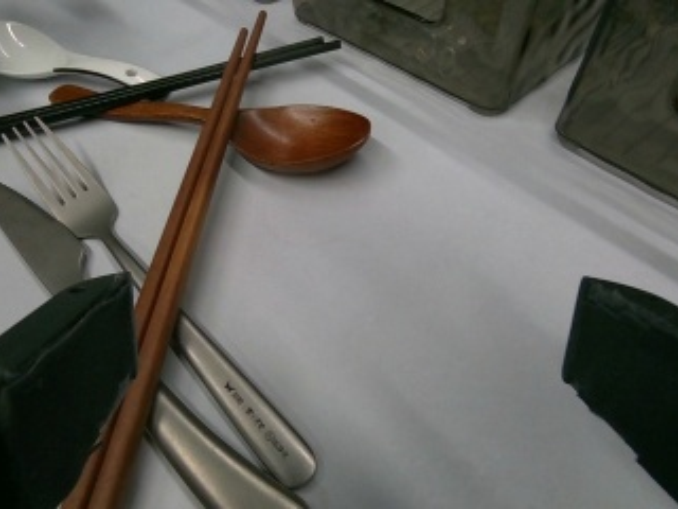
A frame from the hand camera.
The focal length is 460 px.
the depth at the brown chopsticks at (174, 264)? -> About 15.8 centimeters.
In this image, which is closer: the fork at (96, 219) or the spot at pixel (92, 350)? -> The spot at pixel (92, 350).
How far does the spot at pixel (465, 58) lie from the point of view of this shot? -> About 20.4 centimeters.
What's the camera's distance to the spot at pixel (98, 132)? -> About 22.8 centimeters.
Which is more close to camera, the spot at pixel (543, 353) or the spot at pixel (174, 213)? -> The spot at pixel (543, 353).
